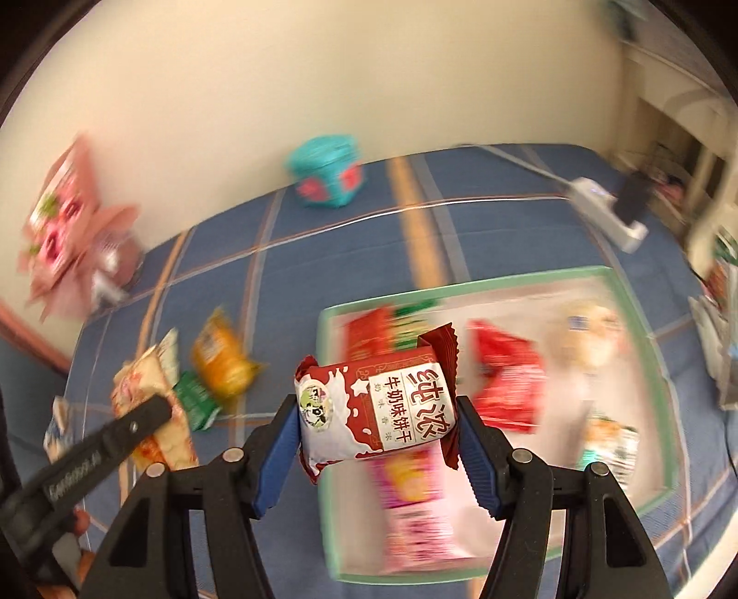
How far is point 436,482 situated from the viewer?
0.159m

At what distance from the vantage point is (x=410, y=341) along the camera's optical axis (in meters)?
0.221

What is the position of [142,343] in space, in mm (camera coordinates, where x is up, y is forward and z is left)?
(-30, 340, 368)

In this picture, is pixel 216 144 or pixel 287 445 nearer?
pixel 287 445

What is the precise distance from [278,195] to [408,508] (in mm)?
475

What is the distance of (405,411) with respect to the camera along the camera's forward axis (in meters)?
0.104

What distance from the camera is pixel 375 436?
0.102 m

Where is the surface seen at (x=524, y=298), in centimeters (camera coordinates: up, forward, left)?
(2.4, 24.0, -14.2)

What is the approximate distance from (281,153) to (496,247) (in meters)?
0.366

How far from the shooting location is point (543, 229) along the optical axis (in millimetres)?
277

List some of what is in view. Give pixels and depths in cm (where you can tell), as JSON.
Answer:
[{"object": "dark red milk-biscuit wrapper", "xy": [376, 414], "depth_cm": 10.4}, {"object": "shallow green-rimmed plastic tray", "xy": [639, 376]}]

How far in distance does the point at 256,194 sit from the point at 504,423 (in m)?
0.509

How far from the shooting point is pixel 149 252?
1.604ft

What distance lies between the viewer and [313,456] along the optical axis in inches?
3.99

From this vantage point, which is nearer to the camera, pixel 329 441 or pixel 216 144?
pixel 329 441

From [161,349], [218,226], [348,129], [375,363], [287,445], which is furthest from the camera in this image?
[218,226]

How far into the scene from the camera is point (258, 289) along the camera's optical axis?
323 mm

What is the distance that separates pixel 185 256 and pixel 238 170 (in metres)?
0.180
